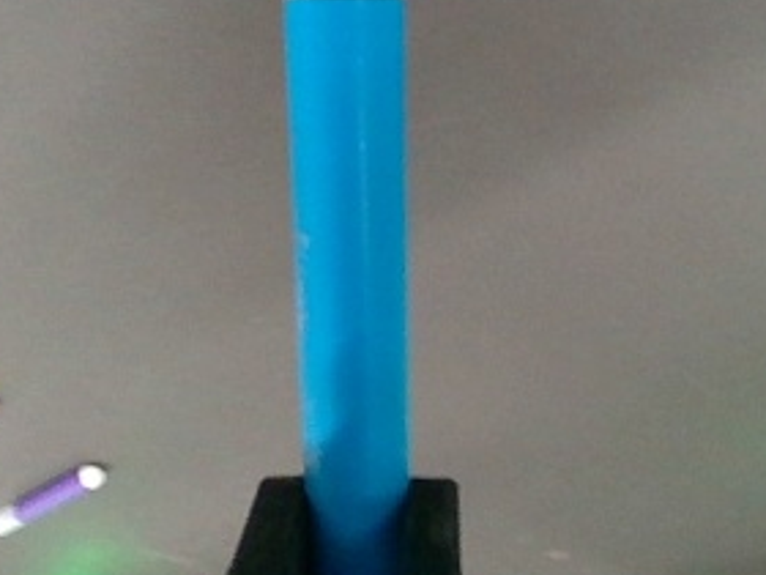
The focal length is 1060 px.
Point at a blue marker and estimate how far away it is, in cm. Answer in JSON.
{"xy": [346, 1], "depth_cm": 12.6}
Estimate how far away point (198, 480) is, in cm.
70.8
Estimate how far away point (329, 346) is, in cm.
13.8
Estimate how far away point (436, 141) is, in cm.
43.7
